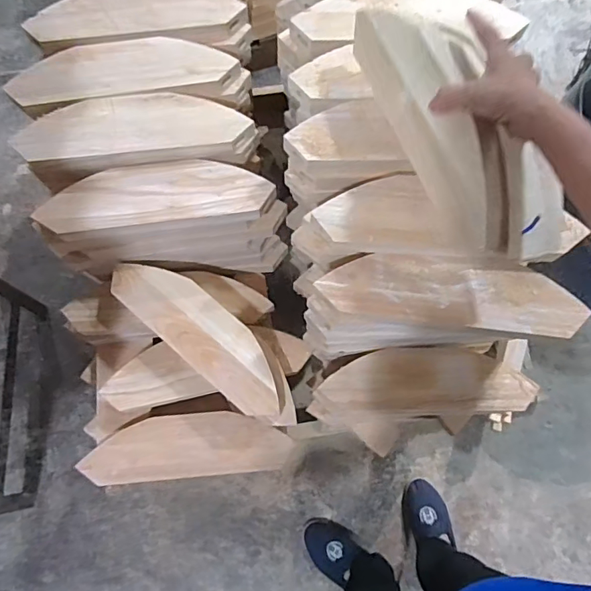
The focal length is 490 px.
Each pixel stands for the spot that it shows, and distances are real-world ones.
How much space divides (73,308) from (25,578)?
70.0 cm

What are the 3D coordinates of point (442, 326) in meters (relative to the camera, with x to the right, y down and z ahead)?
(0.177, 0.037, 0.582)

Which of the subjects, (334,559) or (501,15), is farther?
(334,559)

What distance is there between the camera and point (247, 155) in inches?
28.83

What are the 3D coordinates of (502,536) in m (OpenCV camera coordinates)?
(0.472, 0.547, 1.105)

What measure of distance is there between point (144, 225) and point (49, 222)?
0.12m

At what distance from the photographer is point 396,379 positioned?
0.72 meters

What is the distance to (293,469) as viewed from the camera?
1.16 m

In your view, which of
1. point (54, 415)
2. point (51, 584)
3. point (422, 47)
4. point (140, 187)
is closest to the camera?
point (422, 47)

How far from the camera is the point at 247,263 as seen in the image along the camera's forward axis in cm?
84.5

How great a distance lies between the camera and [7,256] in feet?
4.38

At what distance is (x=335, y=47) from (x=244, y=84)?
0.17m

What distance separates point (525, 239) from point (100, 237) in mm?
538

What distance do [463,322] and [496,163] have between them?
7.64 inches

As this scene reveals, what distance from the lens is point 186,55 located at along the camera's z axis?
722 millimetres

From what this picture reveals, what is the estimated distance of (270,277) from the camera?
86.5 centimetres

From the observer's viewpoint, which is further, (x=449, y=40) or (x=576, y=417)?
(x=576, y=417)

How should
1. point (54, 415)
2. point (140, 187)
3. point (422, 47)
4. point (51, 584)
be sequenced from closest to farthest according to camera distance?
point (422, 47) < point (140, 187) < point (51, 584) < point (54, 415)

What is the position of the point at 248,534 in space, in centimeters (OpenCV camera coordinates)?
(-10.6, 53.6, 110.4)

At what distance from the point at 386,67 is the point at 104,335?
576 mm

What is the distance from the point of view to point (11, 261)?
1.34 metres

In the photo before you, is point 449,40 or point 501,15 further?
point 501,15

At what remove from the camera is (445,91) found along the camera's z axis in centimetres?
46.9
